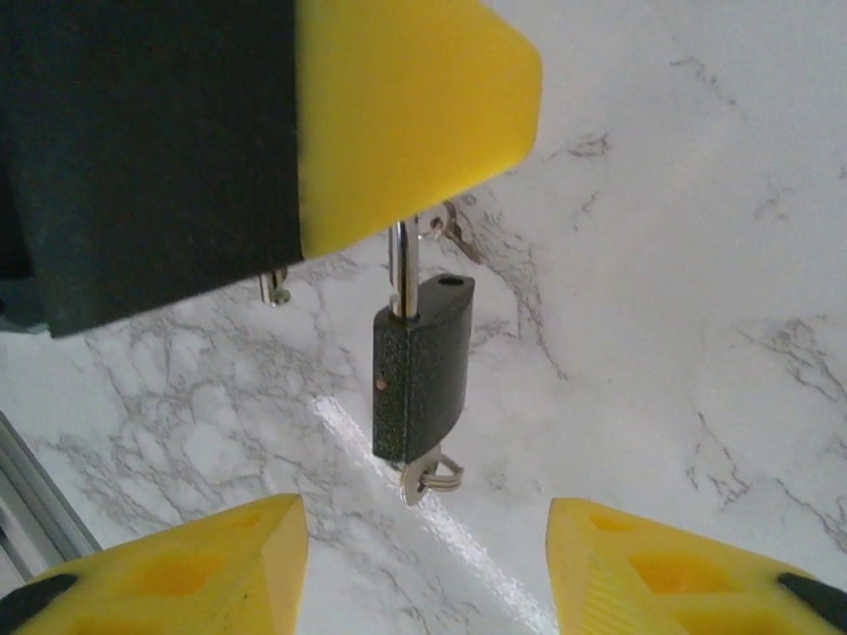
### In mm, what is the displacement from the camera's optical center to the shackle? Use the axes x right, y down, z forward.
(-4, -8, 84)

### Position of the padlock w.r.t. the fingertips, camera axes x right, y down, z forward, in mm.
(-1, -26, -3)

